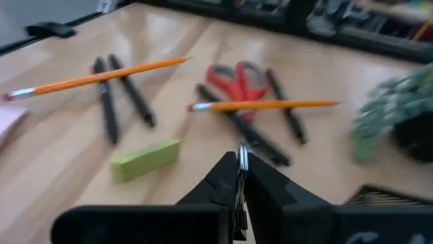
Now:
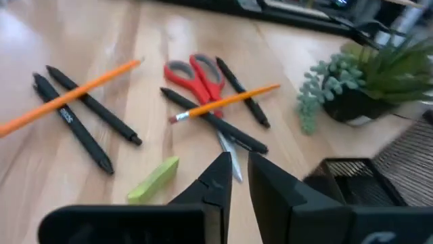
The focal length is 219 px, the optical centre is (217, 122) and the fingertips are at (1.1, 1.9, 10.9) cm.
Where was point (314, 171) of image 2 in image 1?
[350, 200]
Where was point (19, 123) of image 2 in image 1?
[62, 86]
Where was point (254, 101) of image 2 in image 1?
[296, 112]
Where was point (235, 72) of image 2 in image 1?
[285, 84]
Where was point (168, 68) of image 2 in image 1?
[212, 69]
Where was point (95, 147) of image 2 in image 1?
[112, 117]
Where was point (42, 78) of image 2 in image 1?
[101, 60]
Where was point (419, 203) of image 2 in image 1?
out of view
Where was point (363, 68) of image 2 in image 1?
out of view
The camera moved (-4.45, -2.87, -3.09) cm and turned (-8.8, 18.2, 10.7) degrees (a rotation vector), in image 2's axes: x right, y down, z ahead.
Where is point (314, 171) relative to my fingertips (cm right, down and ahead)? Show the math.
Match in image 1: (350, 200)
Lens distortion: small
With the camera's turn undone = (350, 200) rotated by (8.8, -18.2, -10.7) degrees = (272, 141)
Parallax in x = 272 - 314 = -42 px
Pixels from centre = 272 - 217 = 55 px
Depth = (focal length · move right - pixels from centre · move ahead) / parallax = (219 · (-4.45) - 55 · (-3.09)) / (-42) = (-974.55 - (-169.95)) / (-42) = -804.6 / (-42) = 19.2 cm
Right of the camera ≈ 8.7 cm
Down from the camera ≈ 4.4 cm
Offset = (right, down, depth) - fingertips = (8.7, 4.4, 19.2) - (1.1, 1.9, 10.9) = (7.6, 2.5, 8.3) cm
Between the fingers? no
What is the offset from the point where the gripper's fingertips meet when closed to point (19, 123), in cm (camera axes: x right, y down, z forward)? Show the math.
Match in image 1: (62, 86)
Lens distortion: small
With the camera's turn undone = (62, 86) rotated by (8.8, -18.2, -10.7) degrees = (-99, 80)
Parallax in x = -99 - 19 = -118 px
Pixels from centre = -99 - 217 = -316 px
Depth = (focal length · move right - pixels from centre · move ahead) / parallax = (219 · (-4.45) - (-316) · (-3.09)) / (-118) = (-974.55 - 976.44) / (-118) = -1950.99 / (-118) = 16.5 cm
Right of the camera ≈ -15.1 cm
Down from the camera ≈ 0.1 cm
Offset = (right, down, depth) - fingertips = (-15.1, 0.1, 16.5) - (1.1, 1.9, 10.9) = (-16.2, -1.8, 5.6) cm
Between the fingers? no
